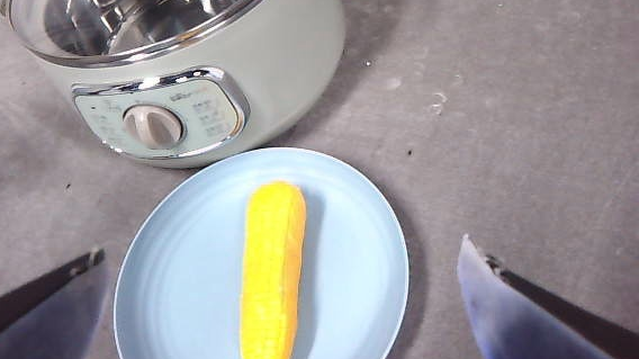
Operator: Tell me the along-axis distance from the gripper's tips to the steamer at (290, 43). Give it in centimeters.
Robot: 24.4 cm
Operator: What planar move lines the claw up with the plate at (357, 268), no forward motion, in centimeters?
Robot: Right 4.6 cm, down 11.4 cm
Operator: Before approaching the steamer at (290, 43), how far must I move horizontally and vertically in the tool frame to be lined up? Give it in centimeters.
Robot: Right 0.3 cm, up 2.4 cm
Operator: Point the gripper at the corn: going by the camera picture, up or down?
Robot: Down
